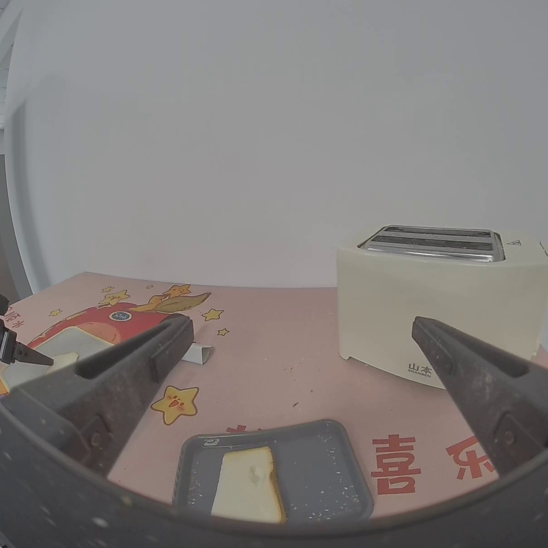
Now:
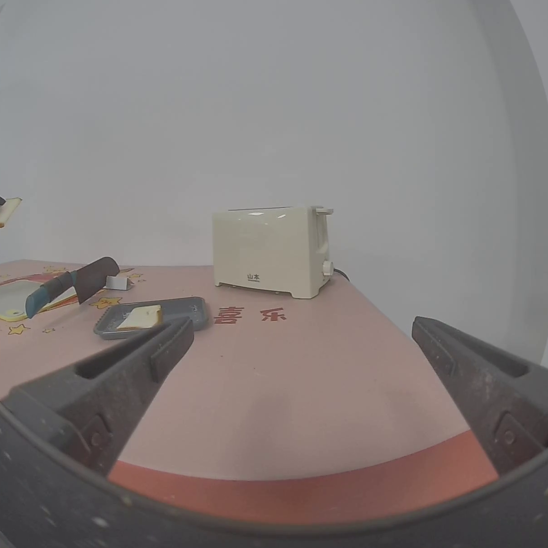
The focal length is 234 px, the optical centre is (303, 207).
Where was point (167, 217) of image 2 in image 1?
[251, 227]
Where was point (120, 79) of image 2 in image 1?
[160, 43]
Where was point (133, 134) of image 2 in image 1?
[188, 113]
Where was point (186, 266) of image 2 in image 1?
[284, 294]
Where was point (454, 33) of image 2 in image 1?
out of view
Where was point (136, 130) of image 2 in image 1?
[191, 107]
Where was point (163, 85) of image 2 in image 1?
[220, 38]
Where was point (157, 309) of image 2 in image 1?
[278, 465]
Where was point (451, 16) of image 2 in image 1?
out of view
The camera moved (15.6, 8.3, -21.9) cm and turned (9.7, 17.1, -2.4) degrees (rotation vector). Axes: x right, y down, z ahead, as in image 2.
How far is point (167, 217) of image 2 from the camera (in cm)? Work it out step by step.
Match in image 1: (251, 227)
Lens distortion: too large to triangulate
Depth ~ 64.6 cm
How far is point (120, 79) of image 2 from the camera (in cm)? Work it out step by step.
Match in image 1: (160, 43)
Lens distortion: too large to triangulate
Depth ~ 62.9 cm
